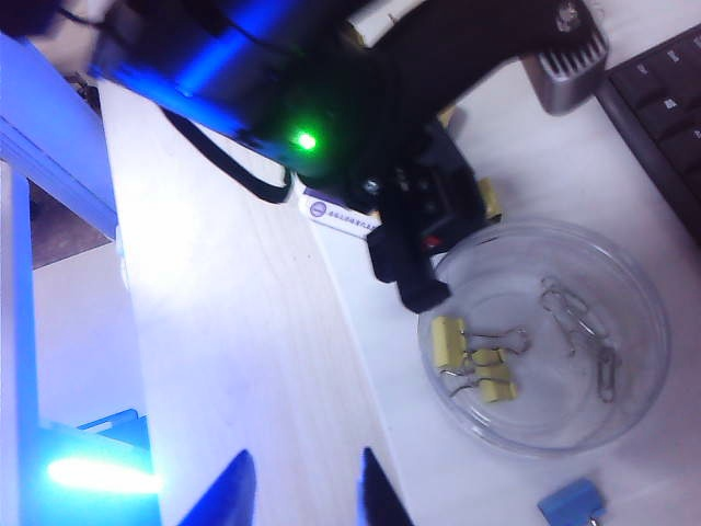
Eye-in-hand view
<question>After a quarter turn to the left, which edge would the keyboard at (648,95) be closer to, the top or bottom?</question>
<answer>Top</answer>
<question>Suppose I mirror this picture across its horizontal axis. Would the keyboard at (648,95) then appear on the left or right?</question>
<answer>Right</answer>
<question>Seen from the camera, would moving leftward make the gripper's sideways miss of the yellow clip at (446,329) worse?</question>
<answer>Yes</answer>
